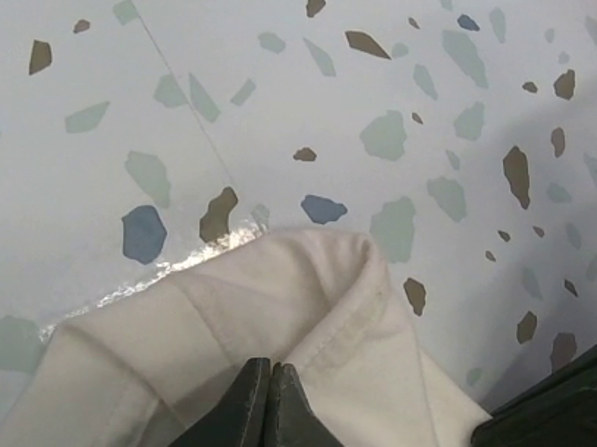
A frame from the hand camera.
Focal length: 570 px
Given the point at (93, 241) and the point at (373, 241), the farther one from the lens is the point at (373, 241).
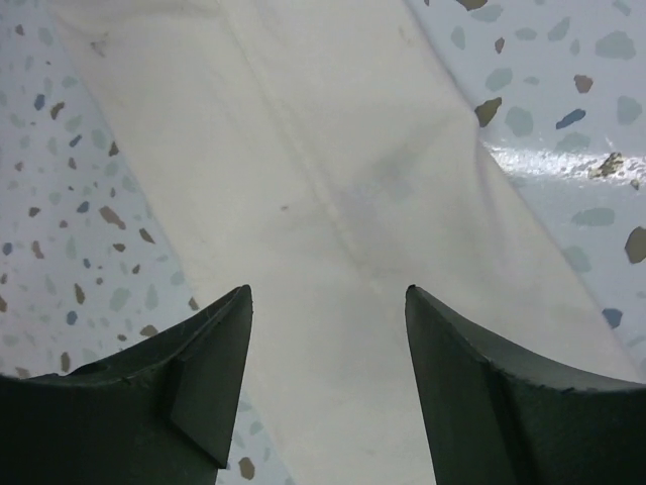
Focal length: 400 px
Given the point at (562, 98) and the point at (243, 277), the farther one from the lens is the point at (243, 277).
